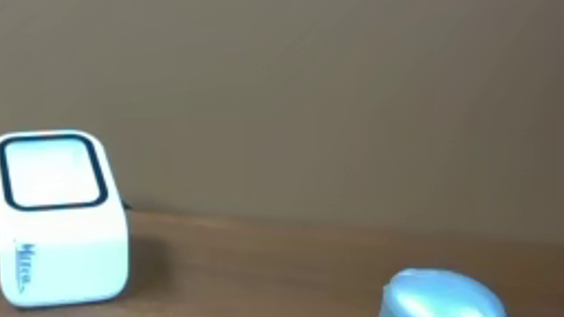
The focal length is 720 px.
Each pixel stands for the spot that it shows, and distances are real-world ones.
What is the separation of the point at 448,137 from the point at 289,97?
129 mm

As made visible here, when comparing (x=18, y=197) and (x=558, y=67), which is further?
(x=558, y=67)

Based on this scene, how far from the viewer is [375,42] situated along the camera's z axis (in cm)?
58.6

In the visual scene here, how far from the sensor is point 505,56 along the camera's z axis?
596 millimetres

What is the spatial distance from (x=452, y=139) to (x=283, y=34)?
160 millimetres

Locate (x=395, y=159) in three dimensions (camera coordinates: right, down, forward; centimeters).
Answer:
(8.8, 0.3, 62.1)

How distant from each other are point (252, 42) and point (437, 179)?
0.622 feet

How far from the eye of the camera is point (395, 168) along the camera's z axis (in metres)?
0.625

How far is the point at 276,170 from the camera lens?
0.620 meters

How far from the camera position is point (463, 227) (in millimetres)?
646

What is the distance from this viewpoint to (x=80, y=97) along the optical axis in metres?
0.587

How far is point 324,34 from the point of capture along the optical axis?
581 mm

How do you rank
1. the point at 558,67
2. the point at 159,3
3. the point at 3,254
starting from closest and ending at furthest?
the point at 3,254, the point at 159,3, the point at 558,67

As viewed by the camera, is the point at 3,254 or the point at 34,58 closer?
the point at 3,254

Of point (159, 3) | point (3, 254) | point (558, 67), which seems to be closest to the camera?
point (3, 254)

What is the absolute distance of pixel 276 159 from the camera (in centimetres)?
61.6

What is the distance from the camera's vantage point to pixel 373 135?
2.012ft

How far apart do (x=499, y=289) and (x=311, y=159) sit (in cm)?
17.2

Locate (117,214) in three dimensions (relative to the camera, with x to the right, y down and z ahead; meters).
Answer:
(-0.110, 0.037, 0.472)

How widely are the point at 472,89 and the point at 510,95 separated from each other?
28mm

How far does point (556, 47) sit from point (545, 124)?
0.195 ft

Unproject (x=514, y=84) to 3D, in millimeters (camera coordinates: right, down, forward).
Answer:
(170, -53, 605)
